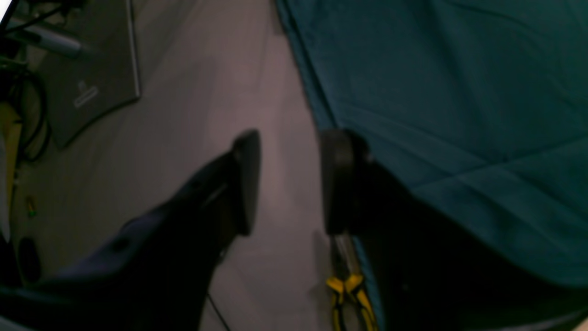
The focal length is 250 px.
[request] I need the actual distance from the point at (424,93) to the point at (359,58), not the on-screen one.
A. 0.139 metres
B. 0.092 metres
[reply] B
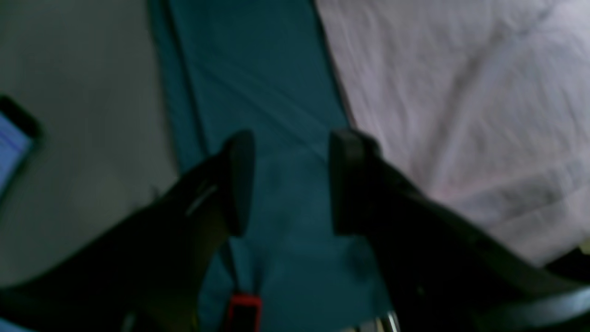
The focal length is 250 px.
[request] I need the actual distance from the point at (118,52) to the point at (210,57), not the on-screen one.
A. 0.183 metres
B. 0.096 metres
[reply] B
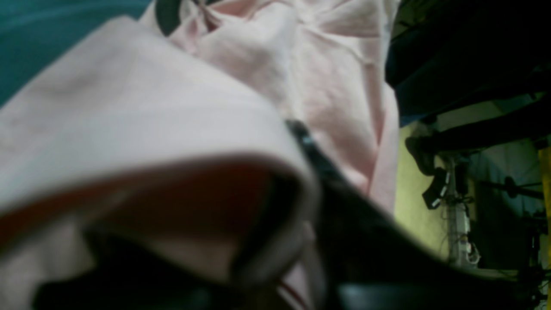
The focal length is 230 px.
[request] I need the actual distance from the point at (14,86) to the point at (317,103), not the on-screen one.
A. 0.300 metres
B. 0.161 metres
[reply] B
